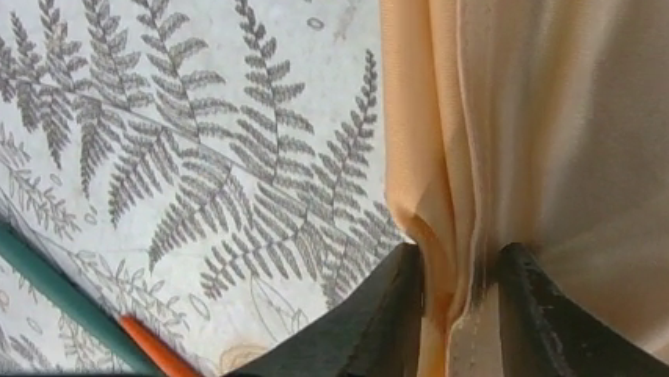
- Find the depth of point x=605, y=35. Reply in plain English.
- Depth: 11 cm.
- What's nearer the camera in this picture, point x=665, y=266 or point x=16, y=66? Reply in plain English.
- Point x=665, y=266 is nearer.
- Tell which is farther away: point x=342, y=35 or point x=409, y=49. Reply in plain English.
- It would be point x=342, y=35.
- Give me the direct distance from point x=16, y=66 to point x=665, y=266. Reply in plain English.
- Just about 19 cm.
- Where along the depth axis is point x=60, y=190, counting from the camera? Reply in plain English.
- Looks like 24 cm.
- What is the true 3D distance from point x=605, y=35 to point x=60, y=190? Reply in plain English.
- They're about 18 cm apart.
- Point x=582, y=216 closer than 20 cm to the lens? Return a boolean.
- True
